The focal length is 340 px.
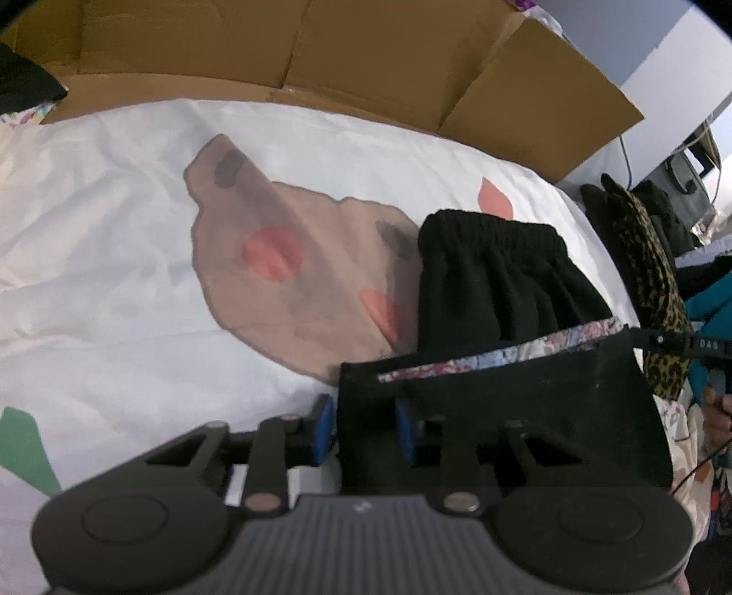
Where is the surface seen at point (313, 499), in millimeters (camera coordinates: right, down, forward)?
(-11, 36, 60)

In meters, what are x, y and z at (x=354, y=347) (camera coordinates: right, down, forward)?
(-0.008, 0.017, 0.188)

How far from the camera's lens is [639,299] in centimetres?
36.5

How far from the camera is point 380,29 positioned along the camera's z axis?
25.6 centimetres

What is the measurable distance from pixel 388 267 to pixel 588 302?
0.169 metres

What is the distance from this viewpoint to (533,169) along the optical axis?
0.419 meters

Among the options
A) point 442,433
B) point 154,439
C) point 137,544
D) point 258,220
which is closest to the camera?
point 137,544

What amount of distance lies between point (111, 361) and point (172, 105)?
0.221 metres

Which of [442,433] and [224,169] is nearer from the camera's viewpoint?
[442,433]

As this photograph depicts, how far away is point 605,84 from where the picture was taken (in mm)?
262

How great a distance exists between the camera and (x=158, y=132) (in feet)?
0.642

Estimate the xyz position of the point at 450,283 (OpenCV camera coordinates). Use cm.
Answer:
(5.2, -2.1, 21.2)

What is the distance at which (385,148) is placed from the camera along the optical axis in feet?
0.963

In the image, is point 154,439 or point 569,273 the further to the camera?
point 569,273

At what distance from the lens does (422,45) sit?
0.272 metres

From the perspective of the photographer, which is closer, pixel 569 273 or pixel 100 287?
pixel 100 287

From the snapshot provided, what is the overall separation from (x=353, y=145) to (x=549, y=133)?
0.283 metres

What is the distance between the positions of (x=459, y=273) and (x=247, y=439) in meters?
0.168

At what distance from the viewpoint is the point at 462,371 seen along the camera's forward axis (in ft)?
0.530

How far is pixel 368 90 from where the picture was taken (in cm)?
32.2

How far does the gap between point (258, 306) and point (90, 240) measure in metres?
0.117

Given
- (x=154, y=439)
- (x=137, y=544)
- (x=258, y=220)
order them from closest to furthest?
1. (x=137, y=544)
2. (x=154, y=439)
3. (x=258, y=220)

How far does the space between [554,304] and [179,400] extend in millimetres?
254
